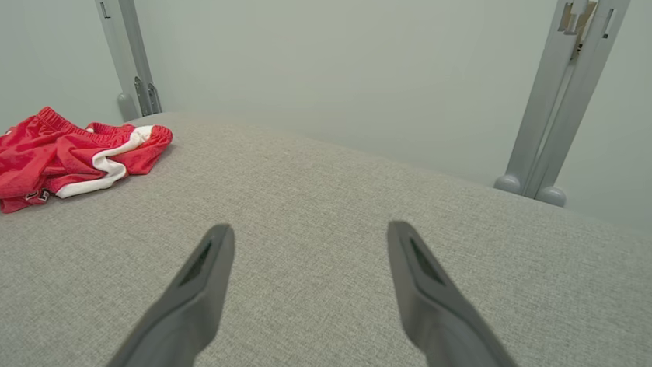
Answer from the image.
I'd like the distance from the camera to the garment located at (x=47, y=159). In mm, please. 349mm.
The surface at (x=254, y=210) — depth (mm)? 339mm.
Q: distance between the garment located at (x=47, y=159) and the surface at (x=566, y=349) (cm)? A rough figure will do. 45cm.
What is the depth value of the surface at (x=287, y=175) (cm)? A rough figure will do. 40cm.
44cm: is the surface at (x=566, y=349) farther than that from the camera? No.
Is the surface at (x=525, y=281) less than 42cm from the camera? Yes.
